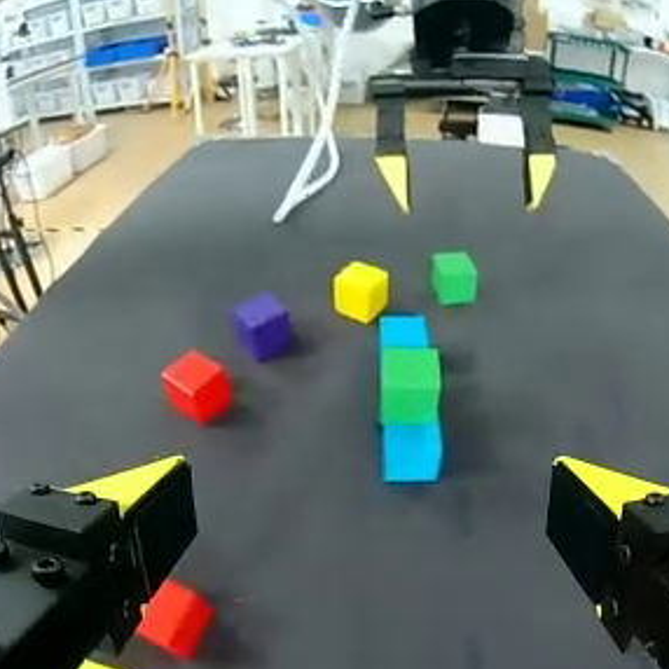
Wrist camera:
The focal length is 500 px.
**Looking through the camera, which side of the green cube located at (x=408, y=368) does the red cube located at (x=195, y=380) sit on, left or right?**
left

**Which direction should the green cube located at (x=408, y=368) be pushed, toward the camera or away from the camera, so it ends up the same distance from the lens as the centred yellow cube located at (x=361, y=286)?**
away from the camera

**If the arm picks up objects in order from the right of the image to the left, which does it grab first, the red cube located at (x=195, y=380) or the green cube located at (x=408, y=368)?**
the green cube

